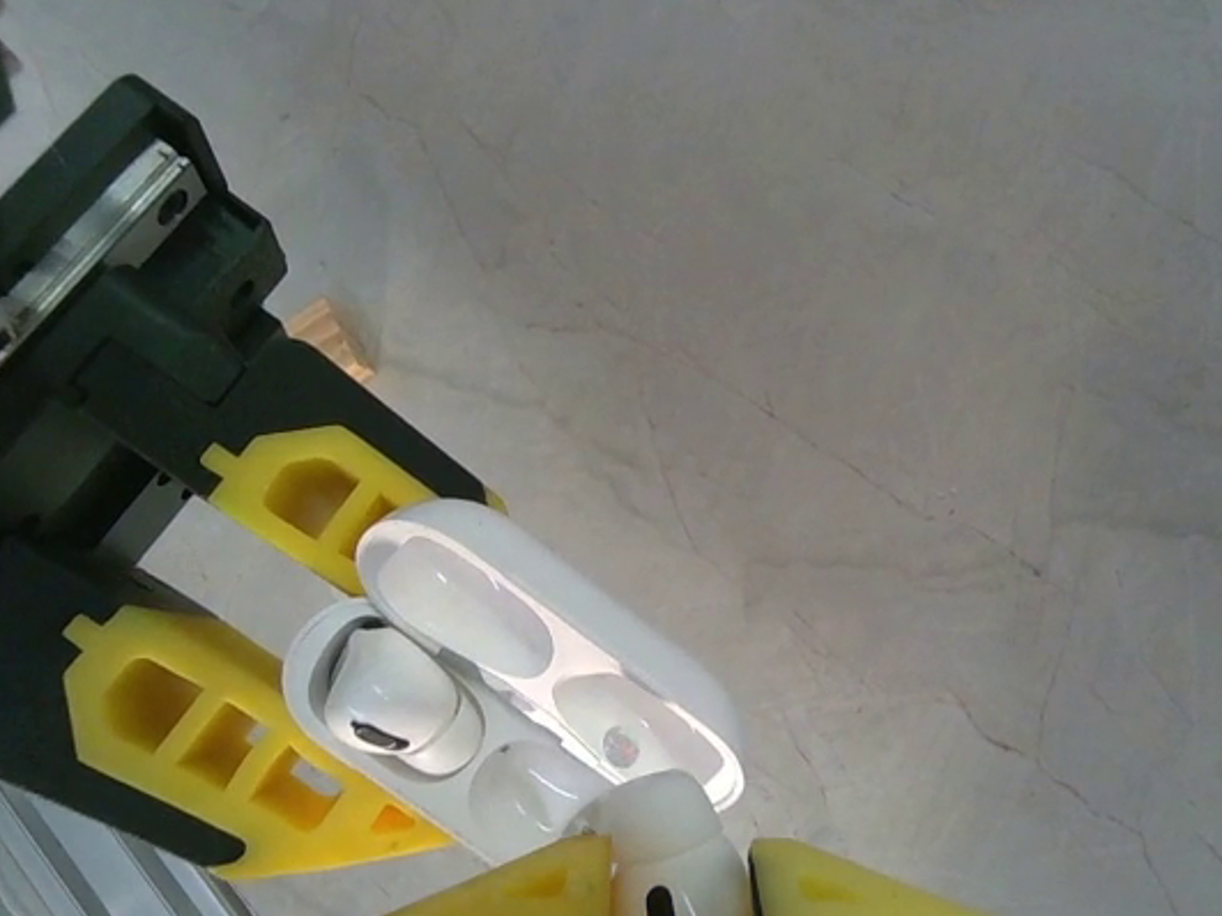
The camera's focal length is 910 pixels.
Give an estimate of the overall length of the white earbud at 394,705. [m] Number only.

0.022

Do you know how wide the white earbud at 394,705 is (m)? Number only.

0.014

Camera-to-white charging case at 558,668 range (m)? Number only.

0.120

